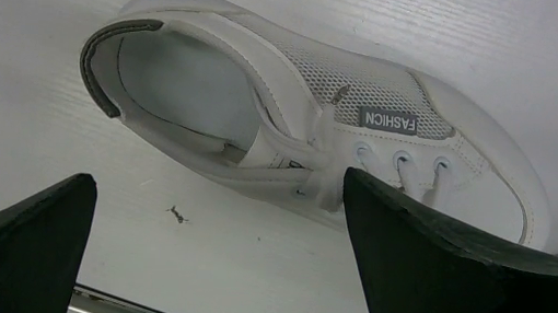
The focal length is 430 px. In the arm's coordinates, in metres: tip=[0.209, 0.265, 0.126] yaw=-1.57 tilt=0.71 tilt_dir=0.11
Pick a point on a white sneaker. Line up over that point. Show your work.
White sneaker: pixel (266, 109)
Where the gripper would land: (230, 152)
Offset right in the image ≈ 0.016 m
Offset up in the image ≈ 0.020 m
Image right, in the arm's axes = (cos(yaw), sin(yaw)) = (cos(-1.57), sin(-1.57)) = (0.001, -1.000)
Image up, in the arm's axes = (-sin(yaw), cos(yaw)) = (1.000, 0.001)
Move = offset right · image right + offset up · image up = 0.016 · (0.001, -1.000) + 0.020 · (1.000, 0.001) = (0.020, -0.016) m
Goal = tip + move = (0.209, 0.265) + (0.020, -0.016) = (0.229, 0.249) m
Length of the move = √(0.020² + (-0.016)²) = 0.026 m
Lined up already (within 0.02 m)? 0.026 ≥ 0.02, so no
